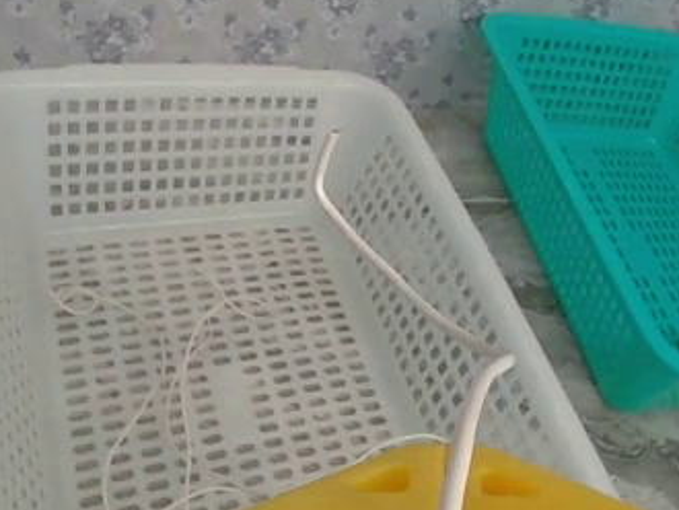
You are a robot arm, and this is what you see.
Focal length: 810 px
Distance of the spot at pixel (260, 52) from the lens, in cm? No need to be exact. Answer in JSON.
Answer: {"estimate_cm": 65}
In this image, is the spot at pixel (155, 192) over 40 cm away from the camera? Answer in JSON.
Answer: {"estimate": true}
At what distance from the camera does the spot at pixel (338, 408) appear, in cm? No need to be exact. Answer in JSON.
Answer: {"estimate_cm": 48}
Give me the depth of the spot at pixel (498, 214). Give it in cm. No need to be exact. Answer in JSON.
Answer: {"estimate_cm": 64}
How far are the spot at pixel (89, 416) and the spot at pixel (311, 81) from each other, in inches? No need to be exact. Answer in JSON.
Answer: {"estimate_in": 9}
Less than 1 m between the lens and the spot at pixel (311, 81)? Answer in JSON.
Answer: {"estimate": true}
